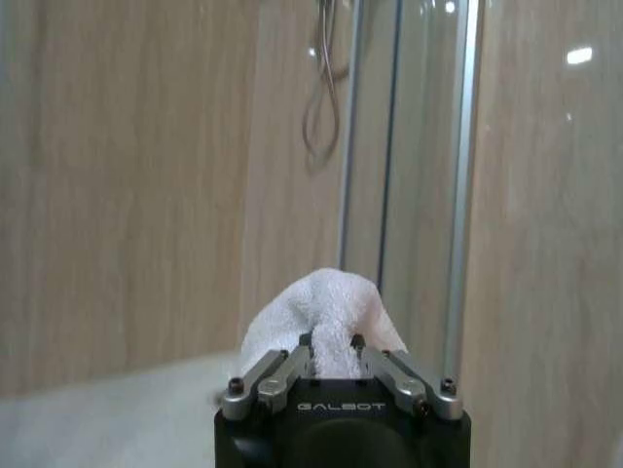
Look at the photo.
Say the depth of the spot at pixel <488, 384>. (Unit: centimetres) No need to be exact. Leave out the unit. 73
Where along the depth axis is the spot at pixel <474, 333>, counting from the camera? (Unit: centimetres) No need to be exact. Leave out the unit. 75
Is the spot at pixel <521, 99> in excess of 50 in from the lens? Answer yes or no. no
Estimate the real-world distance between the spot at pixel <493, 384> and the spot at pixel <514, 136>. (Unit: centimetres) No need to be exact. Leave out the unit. 44
